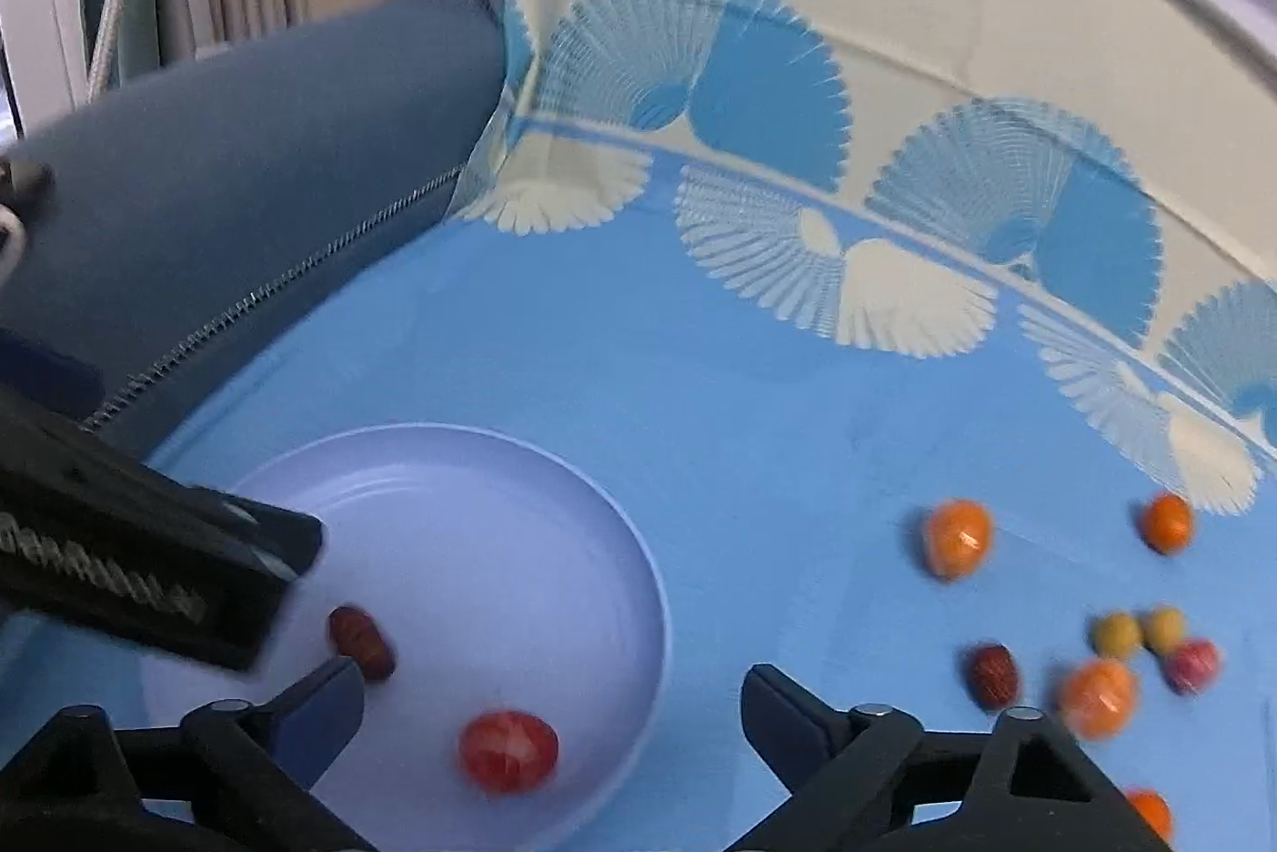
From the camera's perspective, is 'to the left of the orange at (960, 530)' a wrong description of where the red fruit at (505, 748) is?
no
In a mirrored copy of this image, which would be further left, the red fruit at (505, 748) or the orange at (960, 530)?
the orange
